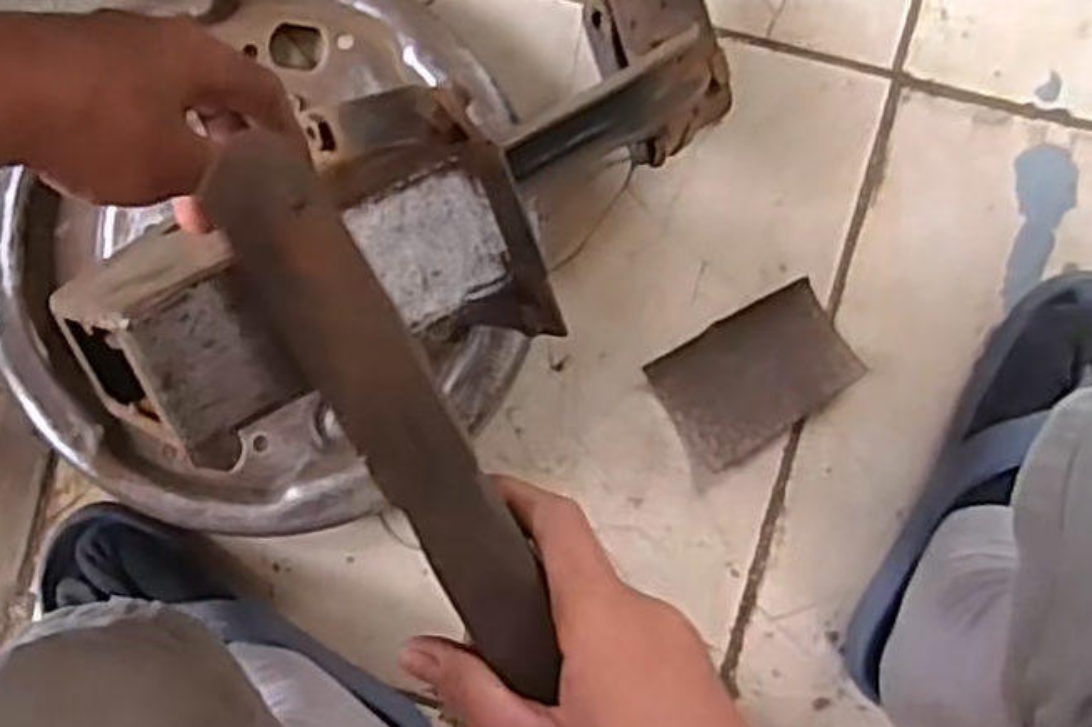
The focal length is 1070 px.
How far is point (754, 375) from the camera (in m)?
0.594
